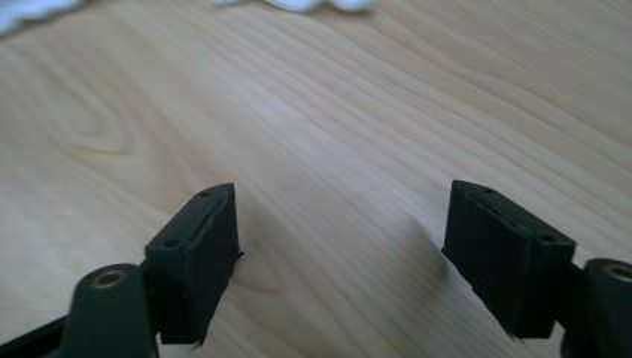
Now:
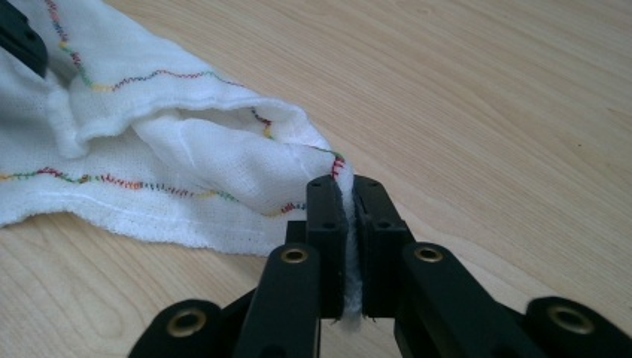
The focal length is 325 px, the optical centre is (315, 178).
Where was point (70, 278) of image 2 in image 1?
[56, 81]
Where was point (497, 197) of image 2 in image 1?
[546, 41]
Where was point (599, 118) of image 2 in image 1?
out of view
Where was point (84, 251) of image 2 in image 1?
[71, 60]
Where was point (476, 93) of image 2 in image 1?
out of view
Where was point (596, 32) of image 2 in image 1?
out of view
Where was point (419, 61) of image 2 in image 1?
out of view
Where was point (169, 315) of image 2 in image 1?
on the gripper
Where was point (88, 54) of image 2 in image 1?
out of view
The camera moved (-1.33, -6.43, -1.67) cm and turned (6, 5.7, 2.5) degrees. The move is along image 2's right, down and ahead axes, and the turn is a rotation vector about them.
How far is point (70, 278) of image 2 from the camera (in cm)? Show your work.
Match in image 1: (56, 81)
Lens distortion: small
With the camera's turn undone = (56, 81) rotated by (-6, -5.7, -2.5) degrees = (2, 123)
Parallax in y = 123 − 278 = -155 px
Pixels from centre = 123 − 178 = -55 px
Depth = (focal length × move down − pixels from centre × move ahead) ÷ parallax = (325 × (-6.43) − (-55) × (-1.67)) ÷ (-155) = (-2089.75 − 91.85) ÷ (-155) = -2181.6 ÷ (-155) = 14.1 cm
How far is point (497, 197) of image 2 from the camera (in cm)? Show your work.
Match in image 1: (546, 41)
Lens distortion: small
With the camera's turn undone = (546, 41) rotated by (-6, -5.7, -2.5) degrees = (488, 78)
Parallax in y = 78 − 197 = -119 px
Pixels from centre = 78 − 178 = -100 px
Depth = (focal length × move down − pixels from centre × move ahead) ÷ parallax = (325 × (-6.43) − (-100) × (-1.67)) ÷ (-119) = (-2089.75 − 167) ÷ (-119) = -2256.75 ÷ (-119) = 19.0 cm
